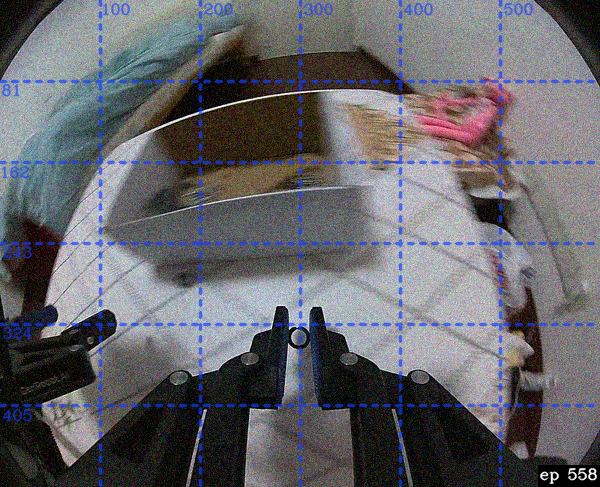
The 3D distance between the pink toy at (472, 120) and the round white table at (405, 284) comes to 61.7 centimeters.
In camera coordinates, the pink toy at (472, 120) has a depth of 41.4 centimeters.
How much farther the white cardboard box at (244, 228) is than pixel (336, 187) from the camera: 2.8 centimeters.
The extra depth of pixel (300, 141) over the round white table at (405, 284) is 5.4 centimeters.
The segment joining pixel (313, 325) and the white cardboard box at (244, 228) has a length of 6.9 centimeters.
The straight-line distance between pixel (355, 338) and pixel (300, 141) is 17.9 centimeters.
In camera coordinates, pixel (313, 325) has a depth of 10.8 centimeters.
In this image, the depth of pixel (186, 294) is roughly 16.8 centimeters.
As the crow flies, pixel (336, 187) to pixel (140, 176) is 17.5 centimeters.
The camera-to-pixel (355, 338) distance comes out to 14.0 centimeters.
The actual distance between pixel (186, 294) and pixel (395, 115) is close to 31.2 centimeters.
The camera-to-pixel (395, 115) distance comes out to 24.3 centimeters.
